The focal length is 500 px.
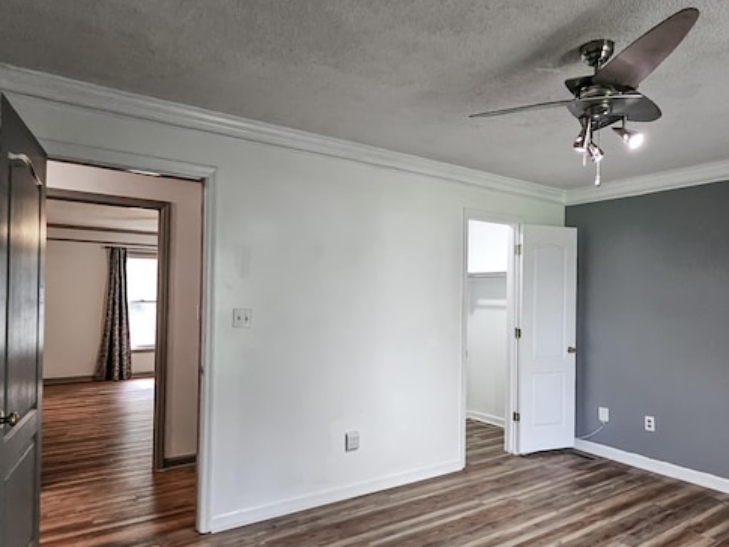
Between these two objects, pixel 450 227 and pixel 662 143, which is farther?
pixel 450 227

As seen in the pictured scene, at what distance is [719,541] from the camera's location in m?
2.76

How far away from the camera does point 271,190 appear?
3074mm

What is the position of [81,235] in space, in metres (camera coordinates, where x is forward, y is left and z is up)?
(7.94, 4.43, 0.59)

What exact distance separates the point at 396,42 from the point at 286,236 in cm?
143

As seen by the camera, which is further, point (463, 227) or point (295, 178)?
point (463, 227)

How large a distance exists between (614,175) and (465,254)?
4.60ft

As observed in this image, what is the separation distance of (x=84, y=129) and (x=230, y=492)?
211 centimetres

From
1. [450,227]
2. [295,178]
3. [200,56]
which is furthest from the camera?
[450,227]

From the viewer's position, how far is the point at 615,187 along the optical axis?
429 centimetres

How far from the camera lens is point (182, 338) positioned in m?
4.12

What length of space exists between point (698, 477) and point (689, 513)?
660 mm

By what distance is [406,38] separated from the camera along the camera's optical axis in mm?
1978

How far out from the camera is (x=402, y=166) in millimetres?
3595

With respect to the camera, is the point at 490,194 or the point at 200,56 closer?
the point at 200,56

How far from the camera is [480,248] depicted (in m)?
5.63

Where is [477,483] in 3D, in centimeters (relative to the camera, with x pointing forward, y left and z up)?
(361, -84, -155)

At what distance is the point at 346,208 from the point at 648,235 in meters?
2.59

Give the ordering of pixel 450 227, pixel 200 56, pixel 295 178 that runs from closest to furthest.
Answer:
pixel 200 56 → pixel 295 178 → pixel 450 227

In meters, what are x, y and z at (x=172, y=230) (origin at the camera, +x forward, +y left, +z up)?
(4.15, 1.58, 0.35)

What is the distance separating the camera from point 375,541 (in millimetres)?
2728

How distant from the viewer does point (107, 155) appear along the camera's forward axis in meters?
2.60

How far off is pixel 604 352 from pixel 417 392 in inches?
73.6
